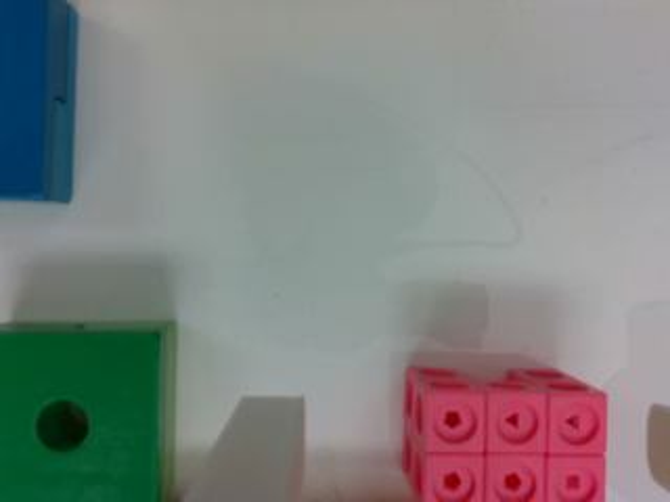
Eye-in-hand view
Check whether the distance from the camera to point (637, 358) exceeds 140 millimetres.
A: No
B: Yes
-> B
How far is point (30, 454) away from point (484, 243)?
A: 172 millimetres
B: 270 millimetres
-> A
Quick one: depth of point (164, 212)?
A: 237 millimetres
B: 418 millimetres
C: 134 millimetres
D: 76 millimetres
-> A
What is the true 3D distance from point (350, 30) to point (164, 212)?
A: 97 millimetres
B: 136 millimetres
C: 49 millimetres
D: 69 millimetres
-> A
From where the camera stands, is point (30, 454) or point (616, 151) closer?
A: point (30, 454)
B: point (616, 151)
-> A
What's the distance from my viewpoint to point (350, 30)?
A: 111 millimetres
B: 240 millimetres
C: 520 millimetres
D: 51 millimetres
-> B
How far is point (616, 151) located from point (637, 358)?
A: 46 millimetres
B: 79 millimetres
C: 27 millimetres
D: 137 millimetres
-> B
